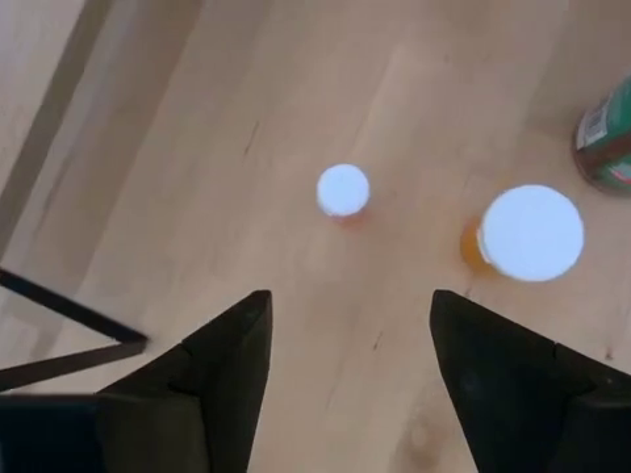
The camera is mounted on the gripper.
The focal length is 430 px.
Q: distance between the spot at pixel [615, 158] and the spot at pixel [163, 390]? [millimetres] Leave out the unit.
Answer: 260
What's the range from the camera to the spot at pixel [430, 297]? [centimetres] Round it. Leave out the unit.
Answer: 27
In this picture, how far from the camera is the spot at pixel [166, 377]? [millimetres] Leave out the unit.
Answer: 64
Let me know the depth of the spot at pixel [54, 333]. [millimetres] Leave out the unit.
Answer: 287
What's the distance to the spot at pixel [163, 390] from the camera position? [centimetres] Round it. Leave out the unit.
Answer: 6
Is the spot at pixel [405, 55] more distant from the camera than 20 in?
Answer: No
